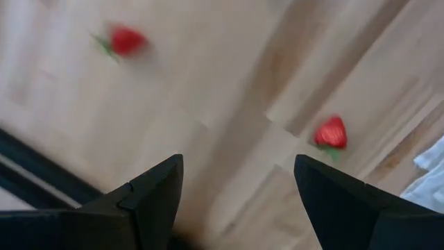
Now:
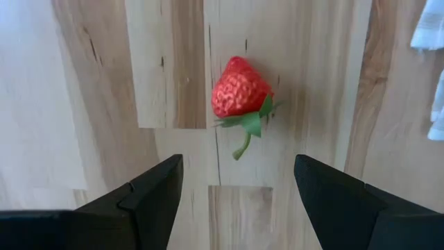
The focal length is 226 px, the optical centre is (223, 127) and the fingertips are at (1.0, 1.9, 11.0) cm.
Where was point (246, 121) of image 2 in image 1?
[329, 150]
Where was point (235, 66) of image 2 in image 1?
[337, 121]
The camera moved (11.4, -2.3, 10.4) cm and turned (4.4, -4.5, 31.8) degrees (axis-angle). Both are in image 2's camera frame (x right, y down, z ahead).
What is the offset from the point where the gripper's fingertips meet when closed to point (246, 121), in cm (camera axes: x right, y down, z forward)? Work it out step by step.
In image 1: (329, 150)
Lens distortion: small
Corrected for the turn = (329, 150) rotated by (-4.4, 4.5, -31.8) degrees = (352, 101)
Disparity in x = 352 - 246 = 106 px
Pixels from centre = 352 - 223 = 129 px
Depth = (focal length * move right - pixels from centre * move ahead) / disparity = (226 * 11.4 - 129 * 10.4) / 106 = (2576.4 - 1341.6) / 106 = 1234.8 / 106 = 11.6 cm
Right of the camera = (x - centre x) * depth / focal length = (246 - 223) * 11.6 / 226 = 1.2 cm
Down from the camera = (y - centre y) * depth / focal length = (121 - 127) * 11.6 / 226 = -0.3 cm
From the fingertips = (right, down, depth) - fingertips = (1.2, -0.3, 11.6) - (1.0, 1.9, 11.0) = (0.2, -2.2, 0.6) cm
Between the fingers? maybe
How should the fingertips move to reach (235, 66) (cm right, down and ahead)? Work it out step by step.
In image 1: (337, 121)
Lens distortion: small
Corrected for the turn = (337, 121) rotated by (-4.4, 4.5, -31.8) degrees = (342, 72)
Disparity in x = 342 - 235 = 107 px
Pixels from centre = 342 - 223 = 119 px
Depth = (focal length * move right - pixels from centre * move ahead) / disparity = (226 * 11.4 - 119 * 10.4) / 107 = (2576.4 - 1237.6) / 107 = 1338.8 / 107 = 12.5 cm
Right of the camera = (x - centre x) * depth / focal length = (235 - 223) * 12.5 / 226 = 0.7 cm
Down from the camera = (y - centre y) * depth / focal length = (66 - 127) * 12.5 / 226 = -3.4 cm
From the fingertips = (right, down, depth) - fingertips = (0.7, -3.4, 12.5) - (1.0, 1.9, 11.0) = (-0.3, -5.3, 1.5) cm
Between the fingers? no
